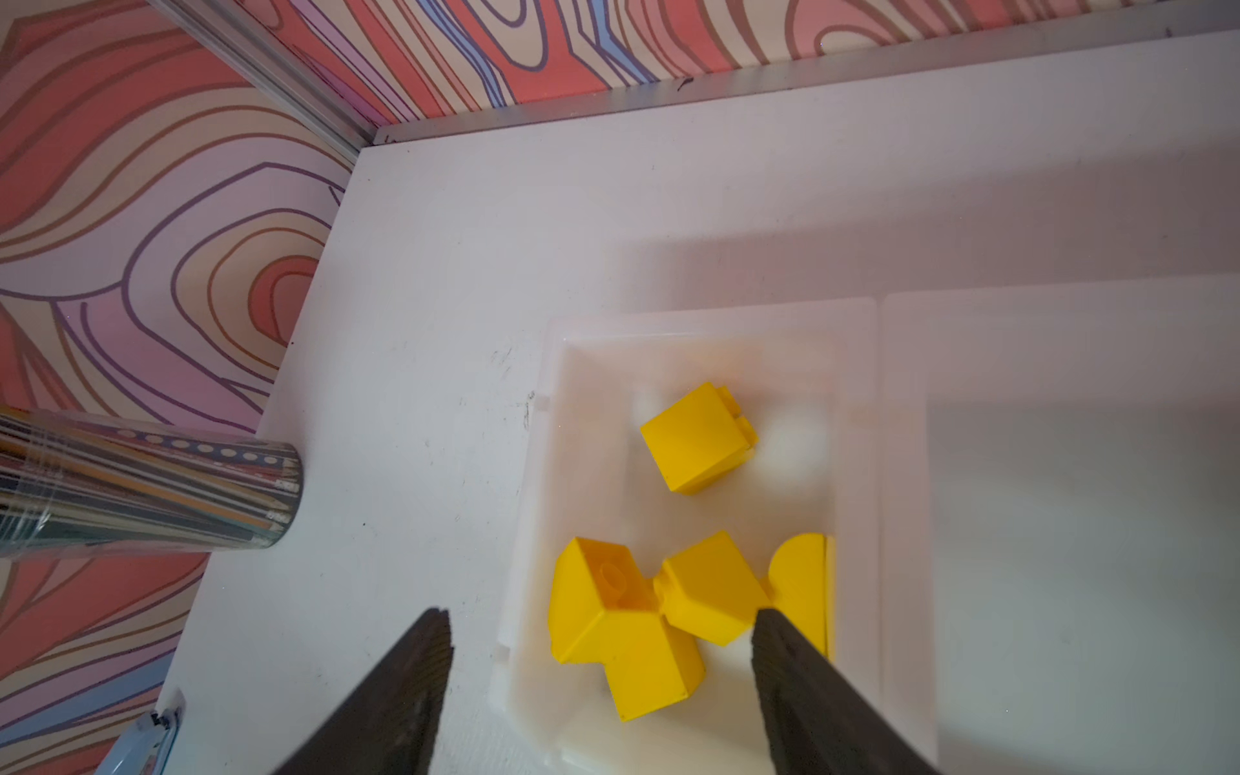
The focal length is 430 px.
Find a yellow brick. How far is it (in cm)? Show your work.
Pixel: (699, 440)
Endpoints: (657, 465), (741, 412)
Span in pixels = sqrt((741 - 657)**2 + (465 - 412)**2) = 99 px
Actual span ~ 4.3 cm
Distance from the camera = focal length * actual span / span in pixels = 430 * 4.3 / 99 = 18.7 cm
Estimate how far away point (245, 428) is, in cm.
46.6
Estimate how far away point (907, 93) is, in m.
0.221
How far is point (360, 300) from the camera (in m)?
0.394
